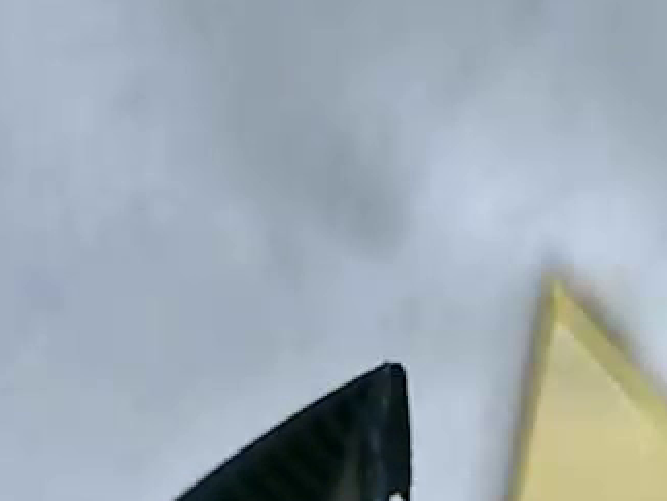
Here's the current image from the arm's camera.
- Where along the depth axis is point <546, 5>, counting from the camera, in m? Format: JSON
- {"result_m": 0.128}
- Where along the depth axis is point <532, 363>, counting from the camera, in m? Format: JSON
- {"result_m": 0.150}
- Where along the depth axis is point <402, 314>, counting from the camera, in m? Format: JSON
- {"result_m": 0.150}
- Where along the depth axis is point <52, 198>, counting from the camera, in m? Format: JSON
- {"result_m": 0.155}
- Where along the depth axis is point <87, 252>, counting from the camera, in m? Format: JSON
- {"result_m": 0.157}
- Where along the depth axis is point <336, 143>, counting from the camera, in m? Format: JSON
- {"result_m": 0.142}
